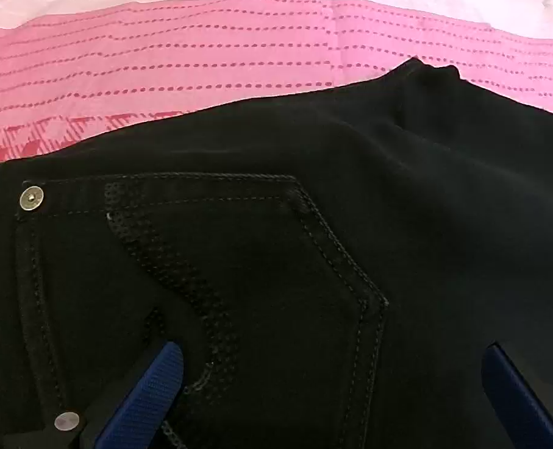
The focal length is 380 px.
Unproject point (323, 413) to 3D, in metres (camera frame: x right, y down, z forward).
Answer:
(0.013, 0.058, 0.104)

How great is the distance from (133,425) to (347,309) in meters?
0.07

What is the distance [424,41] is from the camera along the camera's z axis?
0.23m

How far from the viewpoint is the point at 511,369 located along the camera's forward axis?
7.7 centimetres

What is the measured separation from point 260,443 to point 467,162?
0.436 ft

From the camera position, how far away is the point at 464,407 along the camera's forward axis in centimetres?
10.3

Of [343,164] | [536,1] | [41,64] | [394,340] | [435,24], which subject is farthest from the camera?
[536,1]

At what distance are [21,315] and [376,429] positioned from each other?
123mm

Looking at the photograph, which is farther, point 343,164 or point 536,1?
point 536,1

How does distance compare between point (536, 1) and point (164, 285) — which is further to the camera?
point (536, 1)

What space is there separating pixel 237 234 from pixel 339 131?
5.7cm

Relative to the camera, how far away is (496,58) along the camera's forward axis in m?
0.23

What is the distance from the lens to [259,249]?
12.2cm

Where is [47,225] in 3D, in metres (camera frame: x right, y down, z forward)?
(-0.082, 0.000, 0.115)

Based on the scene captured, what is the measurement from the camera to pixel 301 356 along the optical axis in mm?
111

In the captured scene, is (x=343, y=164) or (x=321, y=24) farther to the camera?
(x=321, y=24)

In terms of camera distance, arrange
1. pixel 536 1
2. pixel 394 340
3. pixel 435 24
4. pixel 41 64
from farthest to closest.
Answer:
pixel 536 1
pixel 435 24
pixel 41 64
pixel 394 340

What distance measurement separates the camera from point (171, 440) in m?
0.10

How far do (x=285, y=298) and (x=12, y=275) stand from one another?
0.320 ft

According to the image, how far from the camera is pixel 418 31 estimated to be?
239 mm

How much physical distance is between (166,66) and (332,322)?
17.2cm

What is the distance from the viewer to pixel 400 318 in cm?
11.7

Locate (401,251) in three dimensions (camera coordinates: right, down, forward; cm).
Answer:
(4.3, 0.9, 12.5)
